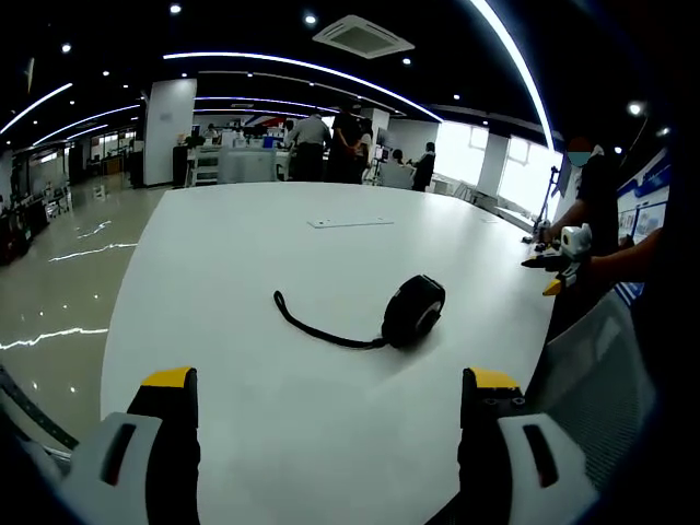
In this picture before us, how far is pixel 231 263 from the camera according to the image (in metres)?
0.380

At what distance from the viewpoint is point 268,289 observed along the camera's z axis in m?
0.338

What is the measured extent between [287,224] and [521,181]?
5850mm

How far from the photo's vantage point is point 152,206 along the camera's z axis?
8.647 feet

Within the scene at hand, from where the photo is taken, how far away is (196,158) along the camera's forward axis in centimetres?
225.4

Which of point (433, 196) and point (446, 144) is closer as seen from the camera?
point (433, 196)

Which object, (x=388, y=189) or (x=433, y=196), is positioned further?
(x=433, y=196)

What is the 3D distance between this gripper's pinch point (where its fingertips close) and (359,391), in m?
0.124

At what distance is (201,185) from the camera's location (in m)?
2.426

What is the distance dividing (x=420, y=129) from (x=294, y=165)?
510.2 cm

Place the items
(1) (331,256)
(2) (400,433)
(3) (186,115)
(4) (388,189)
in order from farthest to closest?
(3) (186,115) > (4) (388,189) > (1) (331,256) > (2) (400,433)

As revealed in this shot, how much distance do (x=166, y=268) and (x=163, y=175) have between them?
17.027 feet

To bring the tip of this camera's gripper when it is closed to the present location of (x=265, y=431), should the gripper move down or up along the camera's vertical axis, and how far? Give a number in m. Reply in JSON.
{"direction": "down", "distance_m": 0.087}

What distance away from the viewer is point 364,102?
5.714 m

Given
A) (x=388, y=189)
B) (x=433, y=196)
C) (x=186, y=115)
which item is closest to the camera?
(x=388, y=189)

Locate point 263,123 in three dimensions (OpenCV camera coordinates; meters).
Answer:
(-2.327, -4.286, 5.653)

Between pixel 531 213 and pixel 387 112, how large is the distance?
520.6 cm

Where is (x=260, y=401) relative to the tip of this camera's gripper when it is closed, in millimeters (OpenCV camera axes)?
(-80, 71, 68)

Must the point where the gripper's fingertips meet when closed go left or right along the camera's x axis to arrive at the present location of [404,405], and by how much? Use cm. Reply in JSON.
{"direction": "right", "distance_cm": 6.3}

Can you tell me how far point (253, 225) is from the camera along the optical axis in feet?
1.766

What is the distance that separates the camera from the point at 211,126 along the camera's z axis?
4.951 metres

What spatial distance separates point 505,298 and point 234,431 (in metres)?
0.566

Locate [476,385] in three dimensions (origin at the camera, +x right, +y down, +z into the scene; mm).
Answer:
(62, 55, 83)

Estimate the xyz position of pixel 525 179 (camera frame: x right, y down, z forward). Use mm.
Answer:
(4321, -2026, 3824)

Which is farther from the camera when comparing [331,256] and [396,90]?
[396,90]

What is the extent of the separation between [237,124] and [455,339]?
745.4 centimetres

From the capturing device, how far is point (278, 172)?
10.739 ft
